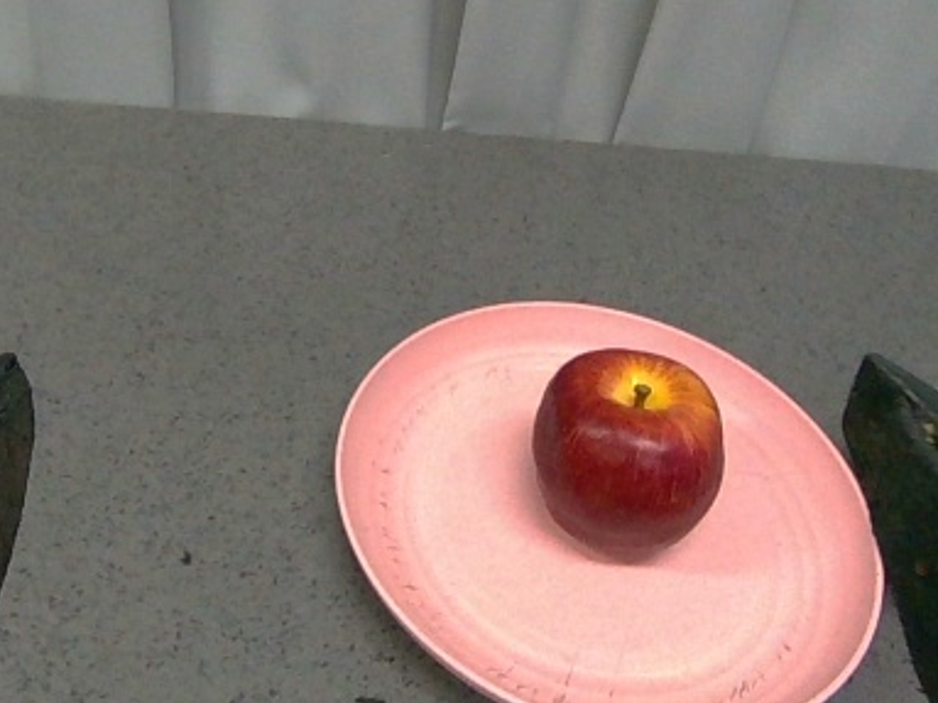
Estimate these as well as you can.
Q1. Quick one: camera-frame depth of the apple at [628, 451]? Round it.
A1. 38 centimetres

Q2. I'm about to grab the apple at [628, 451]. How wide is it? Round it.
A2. 7 centimetres

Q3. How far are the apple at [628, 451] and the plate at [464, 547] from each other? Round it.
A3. 9 centimetres

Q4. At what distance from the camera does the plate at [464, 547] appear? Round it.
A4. 41 centimetres

